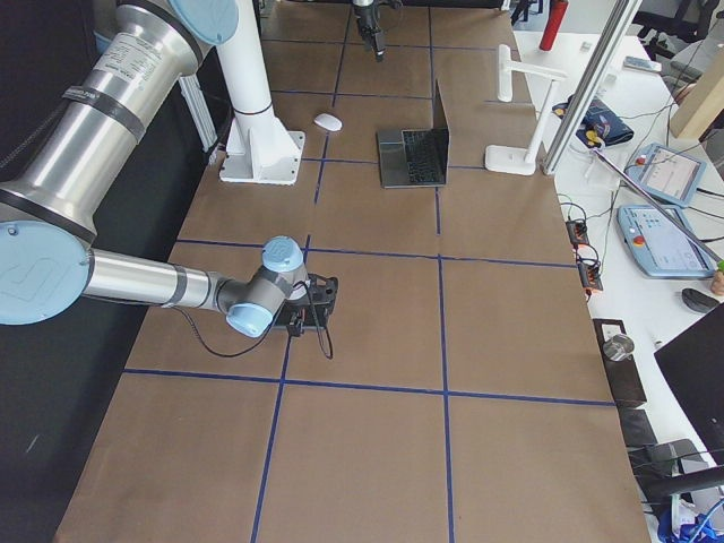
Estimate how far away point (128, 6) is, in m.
0.531
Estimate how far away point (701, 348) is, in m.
0.873
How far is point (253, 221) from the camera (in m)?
1.322
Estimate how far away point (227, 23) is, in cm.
58.9
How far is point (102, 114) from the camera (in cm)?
50.5
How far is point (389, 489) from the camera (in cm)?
88.9
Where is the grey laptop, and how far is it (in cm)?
(420, 156), 149.3 cm
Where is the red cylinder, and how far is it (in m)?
(556, 17), 2.004 m
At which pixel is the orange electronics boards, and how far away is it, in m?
(589, 270), 1.287 m
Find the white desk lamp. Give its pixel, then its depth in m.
(498, 160), 1.453 m
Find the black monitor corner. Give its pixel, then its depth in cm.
(692, 362), 90.0 cm
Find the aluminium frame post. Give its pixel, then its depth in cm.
(620, 18), 102.0 cm
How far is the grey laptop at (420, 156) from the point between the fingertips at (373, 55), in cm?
36.6
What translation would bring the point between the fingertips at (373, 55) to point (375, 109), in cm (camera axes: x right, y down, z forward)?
1.2, 7.9, 26.2
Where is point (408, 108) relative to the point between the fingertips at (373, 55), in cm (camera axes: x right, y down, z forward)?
14.8, 7.1, 27.1
